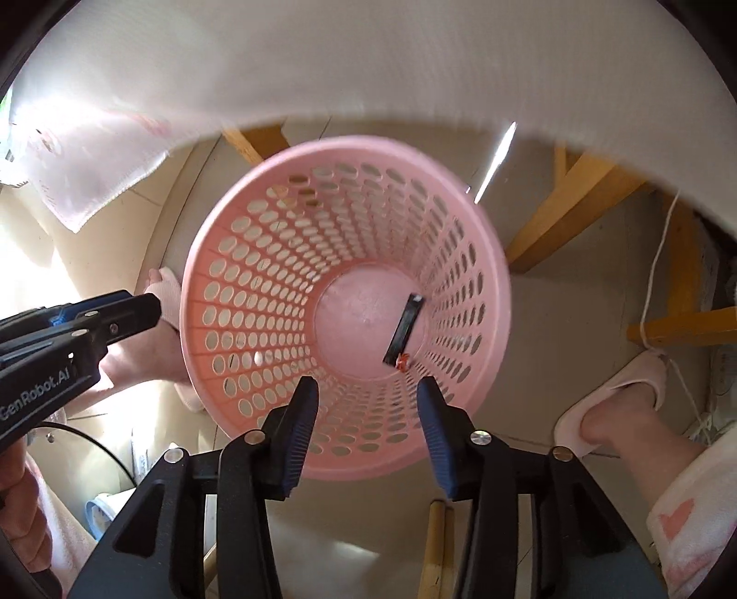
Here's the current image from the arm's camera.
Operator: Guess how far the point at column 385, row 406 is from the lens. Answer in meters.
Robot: 0.265 m.
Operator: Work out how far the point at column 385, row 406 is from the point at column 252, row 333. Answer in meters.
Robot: 0.152 m.
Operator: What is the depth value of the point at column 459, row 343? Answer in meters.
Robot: 0.224 m.
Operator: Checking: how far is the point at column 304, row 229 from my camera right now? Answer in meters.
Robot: 0.289 m.
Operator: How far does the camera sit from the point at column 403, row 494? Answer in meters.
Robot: 0.353 m.
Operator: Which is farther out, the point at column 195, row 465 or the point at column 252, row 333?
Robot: The point at column 252, row 333.
